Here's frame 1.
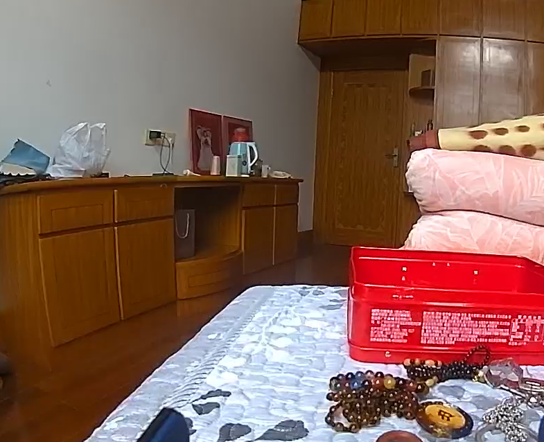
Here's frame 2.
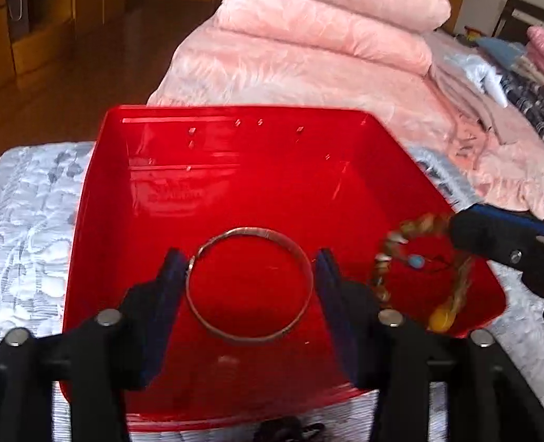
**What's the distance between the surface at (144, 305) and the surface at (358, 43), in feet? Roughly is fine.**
around 3 feet

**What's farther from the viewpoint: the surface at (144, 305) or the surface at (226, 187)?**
the surface at (226, 187)

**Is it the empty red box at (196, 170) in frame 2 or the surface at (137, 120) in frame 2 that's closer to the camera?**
the surface at (137, 120) in frame 2

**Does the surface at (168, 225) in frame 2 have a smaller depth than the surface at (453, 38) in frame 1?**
yes

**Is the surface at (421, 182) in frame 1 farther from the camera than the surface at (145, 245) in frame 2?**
yes

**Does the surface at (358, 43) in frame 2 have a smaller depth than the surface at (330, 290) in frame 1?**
no

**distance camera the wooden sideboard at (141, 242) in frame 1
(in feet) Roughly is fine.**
around 6 feet

